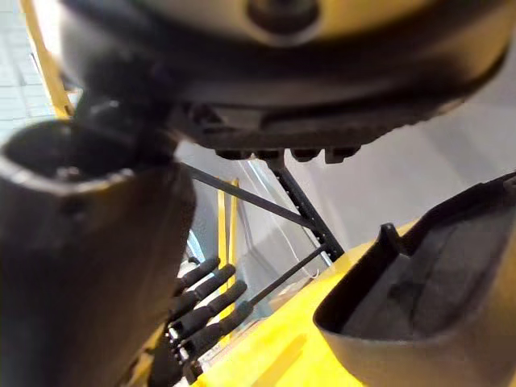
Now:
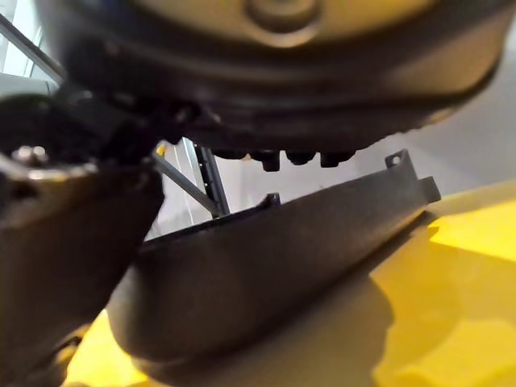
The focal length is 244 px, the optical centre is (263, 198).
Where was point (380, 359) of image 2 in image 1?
out of view
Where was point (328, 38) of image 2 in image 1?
on the gripper
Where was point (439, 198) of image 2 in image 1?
out of view
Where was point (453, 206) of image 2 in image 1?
out of view
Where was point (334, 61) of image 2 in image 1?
on the gripper
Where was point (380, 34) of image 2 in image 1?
on the gripper
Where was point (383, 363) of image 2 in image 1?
out of view
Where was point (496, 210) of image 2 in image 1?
out of view
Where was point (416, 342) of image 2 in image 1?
out of view
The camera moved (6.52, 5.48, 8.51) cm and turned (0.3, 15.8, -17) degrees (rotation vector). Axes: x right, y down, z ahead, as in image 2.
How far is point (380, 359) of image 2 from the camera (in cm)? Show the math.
Same point in image 1: out of view, so can't triangulate
Estimated depth ≈ 5.2 cm
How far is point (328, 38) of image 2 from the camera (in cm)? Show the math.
Same point in image 1: it moves with the camera, so can't triangulate
Estimated depth ≈ 4.2 cm
